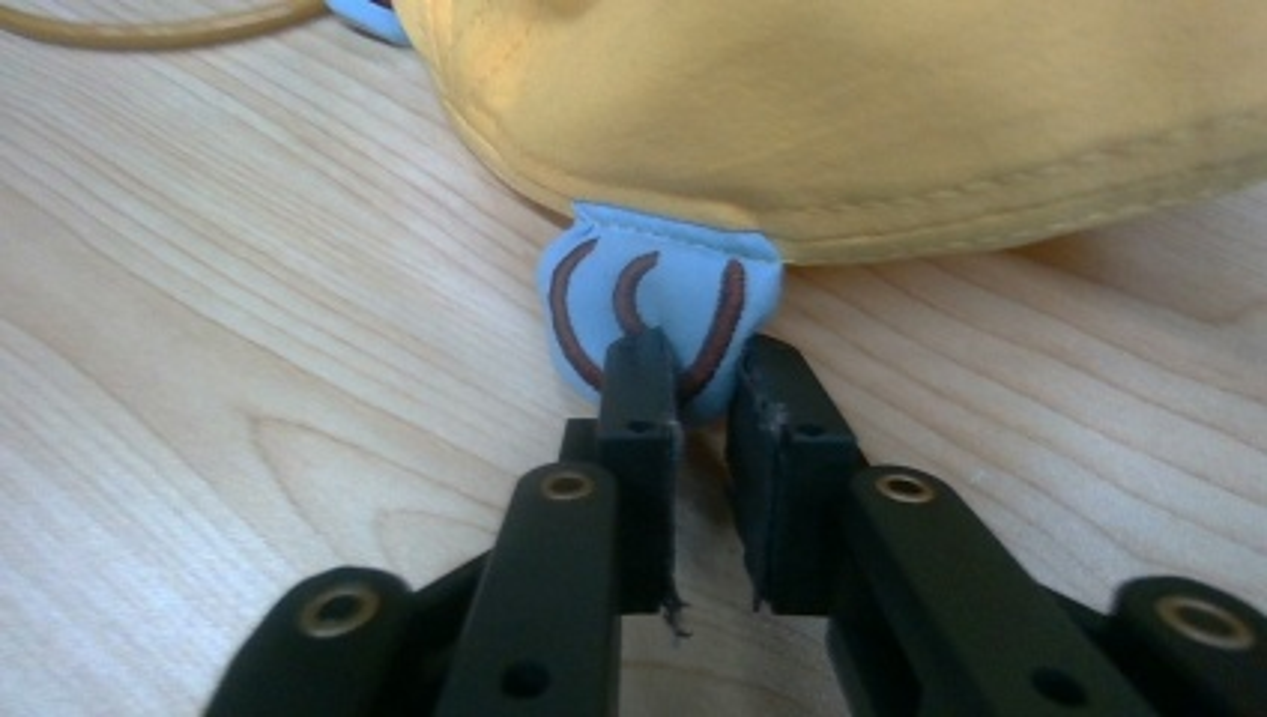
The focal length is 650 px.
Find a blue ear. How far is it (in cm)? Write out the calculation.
Position in the image: (658, 306)
Opposite edges: (539, 292), (751, 331)
Size in the image = √((751 - 539)² + (331 - 292)²) = 216 px
Real size ≈ 3.4 cm
Depth = focal length × real size / size in the image = 650 × 3.4 / 216 = 10.2 cm
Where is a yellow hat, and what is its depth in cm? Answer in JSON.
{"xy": [897, 103], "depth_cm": 9.5}
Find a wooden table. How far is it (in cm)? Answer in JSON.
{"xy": [225, 371], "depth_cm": 12.2}
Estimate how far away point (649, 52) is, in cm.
10.3
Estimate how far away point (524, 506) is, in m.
0.069
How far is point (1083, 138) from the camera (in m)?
0.093
